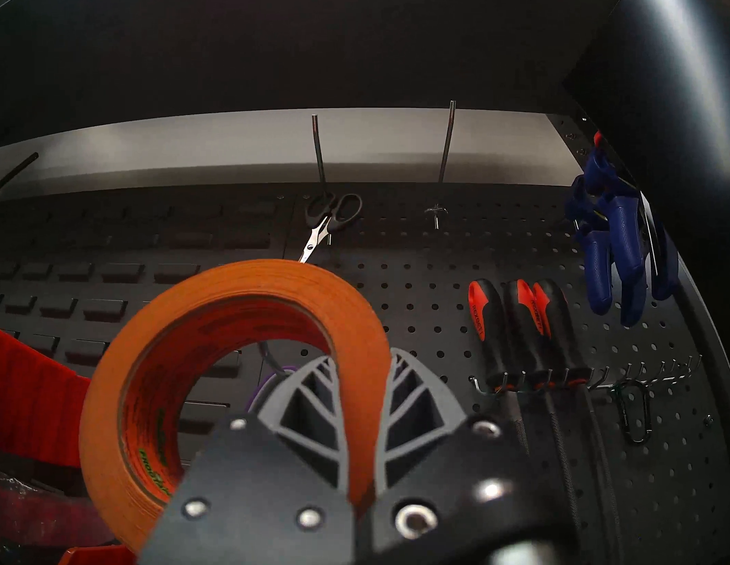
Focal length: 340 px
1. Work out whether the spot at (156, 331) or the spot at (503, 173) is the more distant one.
That's the spot at (503, 173).
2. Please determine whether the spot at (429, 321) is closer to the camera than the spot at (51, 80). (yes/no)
yes
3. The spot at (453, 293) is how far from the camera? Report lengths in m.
Estimated at 0.347 metres.
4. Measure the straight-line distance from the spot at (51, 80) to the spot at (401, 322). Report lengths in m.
Around 0.733 metres.
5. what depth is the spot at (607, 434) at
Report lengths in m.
I'd say 0.261 metres.
